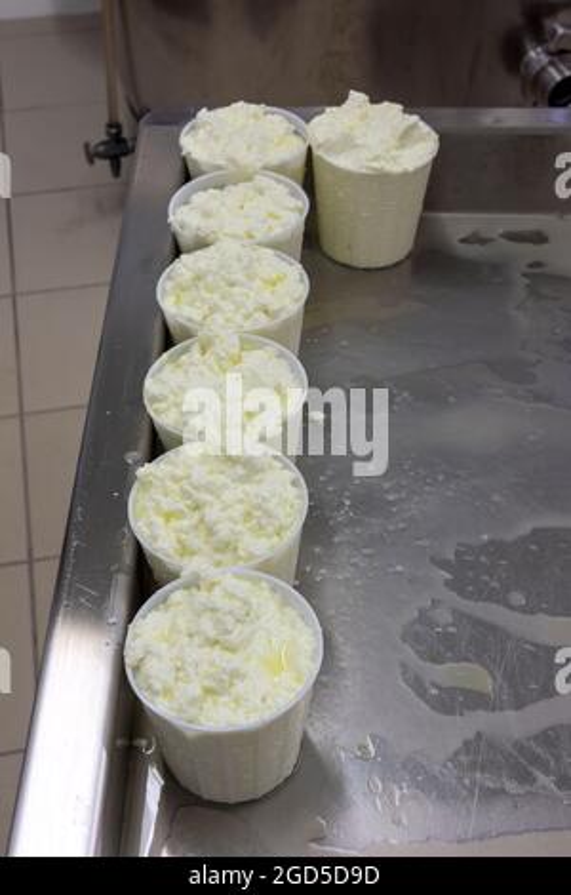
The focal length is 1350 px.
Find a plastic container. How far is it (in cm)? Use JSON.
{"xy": [236, 745], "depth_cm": 92.9}
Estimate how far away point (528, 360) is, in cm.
134.5
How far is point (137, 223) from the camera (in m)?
1.330
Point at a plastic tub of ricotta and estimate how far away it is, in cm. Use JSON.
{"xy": [227, 680], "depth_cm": 92.5}
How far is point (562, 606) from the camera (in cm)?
113.3
